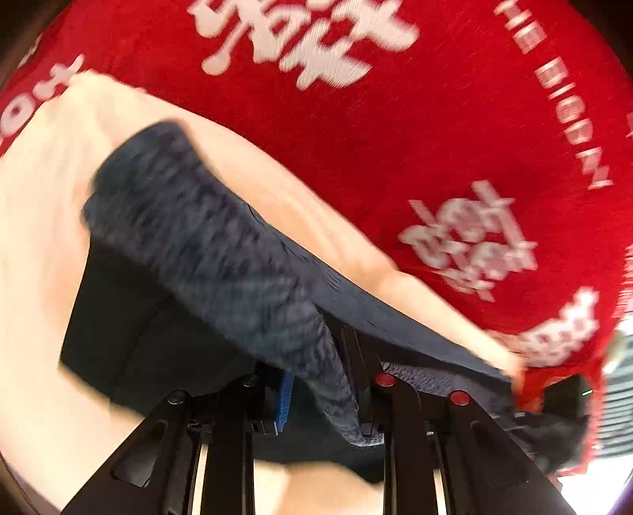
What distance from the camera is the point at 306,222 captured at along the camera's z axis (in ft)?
0.583

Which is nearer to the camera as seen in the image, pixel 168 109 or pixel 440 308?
pixel 168 109

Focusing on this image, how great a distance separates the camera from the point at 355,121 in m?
0.142

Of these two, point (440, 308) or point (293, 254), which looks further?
point (440, 308)

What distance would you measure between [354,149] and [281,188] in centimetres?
6.0

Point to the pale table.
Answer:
(36, 222)

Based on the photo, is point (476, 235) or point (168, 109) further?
point (476, 235)

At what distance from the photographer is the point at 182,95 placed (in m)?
0.134

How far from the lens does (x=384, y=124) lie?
0.457 ft

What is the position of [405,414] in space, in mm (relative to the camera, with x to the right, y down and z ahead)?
(28, 46, 63)

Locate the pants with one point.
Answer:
(206, 246)

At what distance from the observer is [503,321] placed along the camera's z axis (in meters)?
0.248

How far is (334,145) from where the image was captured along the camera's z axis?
0.159 meters

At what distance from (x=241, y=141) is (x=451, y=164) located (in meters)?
0.157

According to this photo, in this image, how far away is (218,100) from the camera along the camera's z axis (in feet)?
0.454

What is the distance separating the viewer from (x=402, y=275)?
0.731ft

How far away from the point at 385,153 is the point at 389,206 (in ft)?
0.152

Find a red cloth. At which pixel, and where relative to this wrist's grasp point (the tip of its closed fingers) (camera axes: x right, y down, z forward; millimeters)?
(396,119), offset (52, -134, 4)

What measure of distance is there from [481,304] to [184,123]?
336 millimetres

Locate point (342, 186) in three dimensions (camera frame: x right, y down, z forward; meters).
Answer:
(0.019, -0.064, 0.184)
